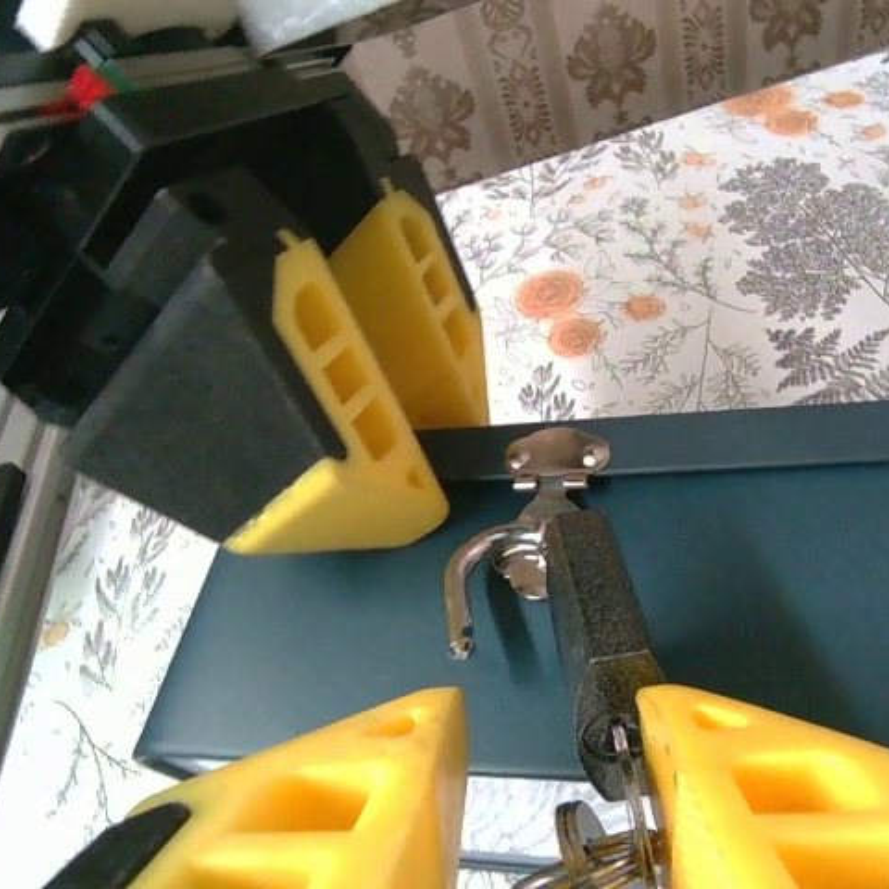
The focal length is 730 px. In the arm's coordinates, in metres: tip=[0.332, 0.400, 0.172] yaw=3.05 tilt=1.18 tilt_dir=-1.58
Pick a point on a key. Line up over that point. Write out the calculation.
Key: pixel (599, 856)
Going straight down, the gripper lands at: (563, 738)
Gap right in the image ≈ 0.004 m
Gap up in the image ≈ -0.015 m
Image right, in the arm's axes = (cos(yaw), sin(yaw)) = (cos(3.05), sin(3.05)) = (-0.996, 0.091)
Image up, in the arm's axes = (-sin(yaw), cos(yaw)) = (-0.091, -0.996)
Move = gap right * image right + gap up * image up = 0.004 * (-0.996, 0.091) + (-0.015) * (-0.091, -0.996) = (-0.003, 0.015) m
Target = tip + move = (0.332, 0.400) + (-0.003, 0.015) = (0.329, 0.415) m
Length of the move = sqrt((-0.003)^2 + 0.015^2) = 0.015 m
Lined up before moving (within 0.02 m)? 0.015 < 0.02, so yes
